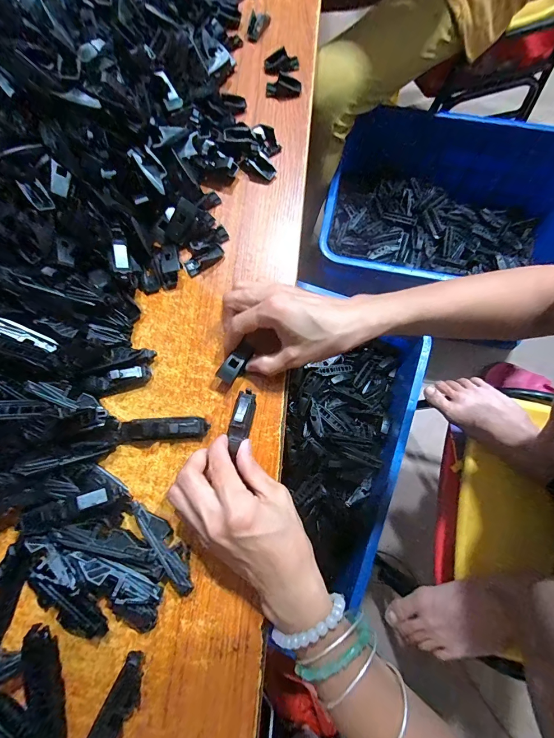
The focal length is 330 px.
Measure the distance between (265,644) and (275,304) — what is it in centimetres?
26.9

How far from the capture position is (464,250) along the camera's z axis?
74.6 cm

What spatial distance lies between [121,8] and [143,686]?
619mm

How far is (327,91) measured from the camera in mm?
558

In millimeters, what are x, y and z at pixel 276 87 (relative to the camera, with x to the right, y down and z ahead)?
(-1, -326, 386)

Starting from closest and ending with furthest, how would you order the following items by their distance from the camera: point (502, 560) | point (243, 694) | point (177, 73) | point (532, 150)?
point (243, 694) < point (177, 73) < point (502, 560) < point (532, 150)

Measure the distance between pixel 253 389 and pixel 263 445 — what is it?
0.05m

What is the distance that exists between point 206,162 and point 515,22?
0.79 metres

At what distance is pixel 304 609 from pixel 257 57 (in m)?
0.57

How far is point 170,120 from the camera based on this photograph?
33.6cm

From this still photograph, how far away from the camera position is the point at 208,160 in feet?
1.16

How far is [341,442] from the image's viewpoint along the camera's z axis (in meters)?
0.63

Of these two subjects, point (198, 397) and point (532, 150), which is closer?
point (198, 397)

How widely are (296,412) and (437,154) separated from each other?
70.9cm

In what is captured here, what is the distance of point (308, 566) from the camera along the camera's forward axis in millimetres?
237

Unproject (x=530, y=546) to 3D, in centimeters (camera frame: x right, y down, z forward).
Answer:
(33.6, 23.5, 44.2)

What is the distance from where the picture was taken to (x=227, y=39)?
1.344ft

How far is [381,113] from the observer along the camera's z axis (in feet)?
2.46

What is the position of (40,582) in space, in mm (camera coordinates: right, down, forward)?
(-183, 165, 258)

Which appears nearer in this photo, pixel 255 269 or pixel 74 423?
pixel 74 423

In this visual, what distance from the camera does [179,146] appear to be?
1.100ft

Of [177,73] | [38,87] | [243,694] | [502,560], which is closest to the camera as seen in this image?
[243,694]
